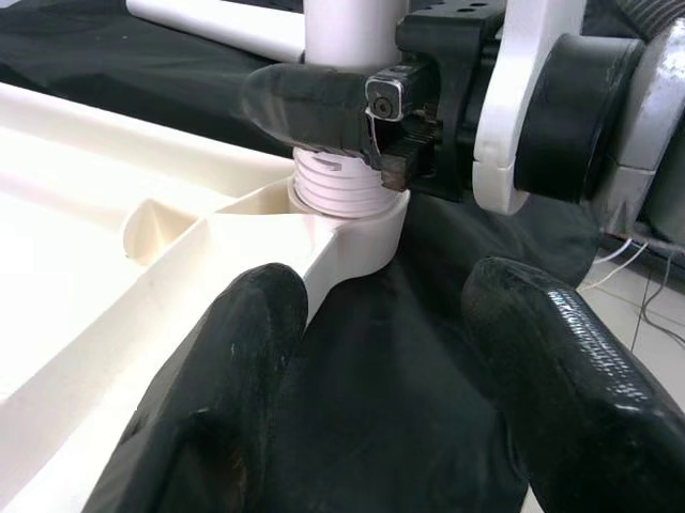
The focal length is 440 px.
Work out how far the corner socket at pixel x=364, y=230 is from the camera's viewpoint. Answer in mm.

207 mm

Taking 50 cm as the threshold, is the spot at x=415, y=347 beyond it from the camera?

no

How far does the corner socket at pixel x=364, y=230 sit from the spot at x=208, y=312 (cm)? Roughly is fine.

14 cm

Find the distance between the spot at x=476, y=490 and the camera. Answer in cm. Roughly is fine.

16 cm

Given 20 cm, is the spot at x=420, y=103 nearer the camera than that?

yes

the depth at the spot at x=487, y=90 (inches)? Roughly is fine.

5 in

